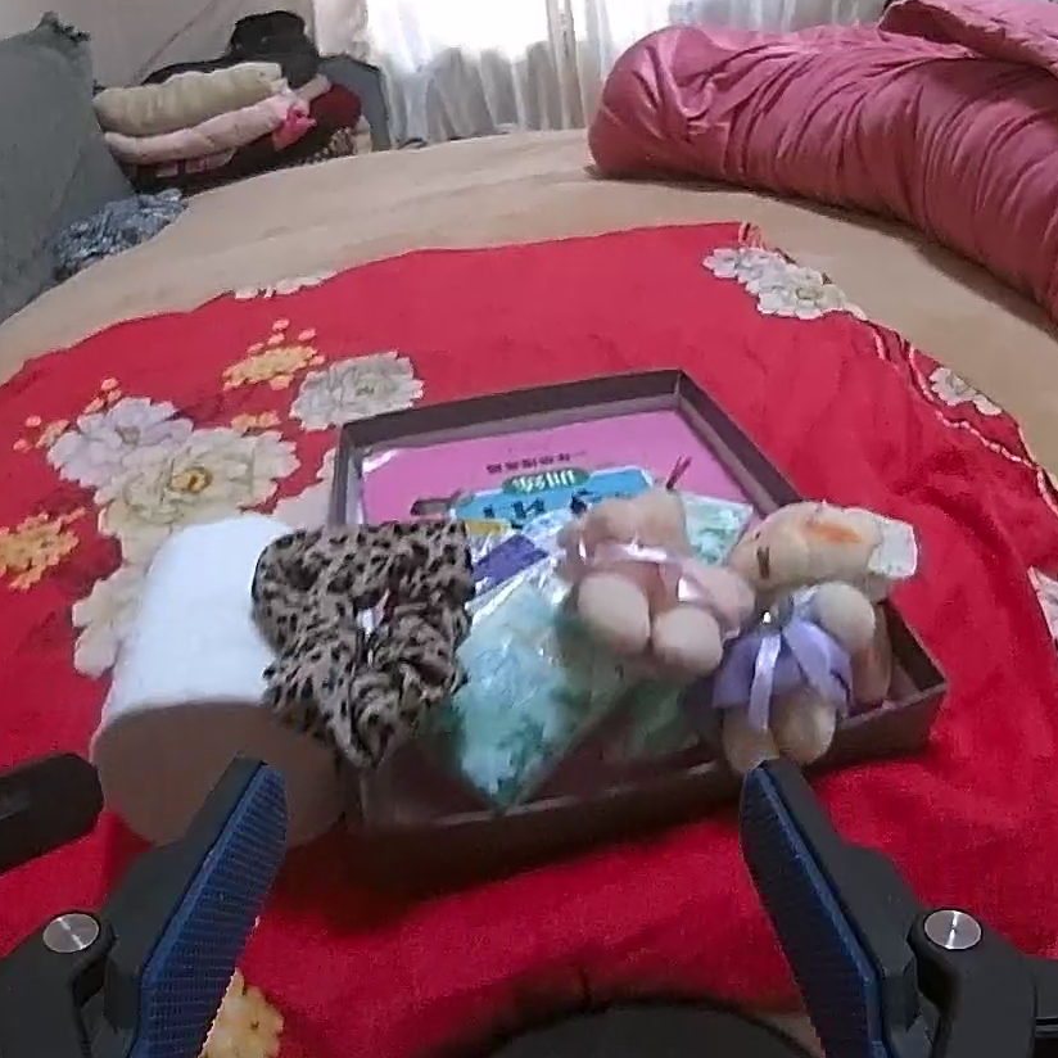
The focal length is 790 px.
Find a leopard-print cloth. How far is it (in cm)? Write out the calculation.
Location: (361, 627)
Opposite edges: (272, 657), (469, 634)
Apparent size = sqrt((469 - 272)^2 + (657 - 634)^2) = 198 px
True size: about 6.7 cm
Distance = focal length * true size / apparent size = 790 * 6.7 / 198 = 26.7 cm
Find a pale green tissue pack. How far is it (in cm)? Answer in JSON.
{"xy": [534, 685], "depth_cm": 25.6}
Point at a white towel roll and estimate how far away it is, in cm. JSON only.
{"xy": [194, 672], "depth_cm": 25.3}
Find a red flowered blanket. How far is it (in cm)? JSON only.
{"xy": [984, 813], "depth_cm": 24.3}
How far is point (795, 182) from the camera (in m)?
0.973
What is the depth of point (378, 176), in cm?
143.0
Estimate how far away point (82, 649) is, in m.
0.380
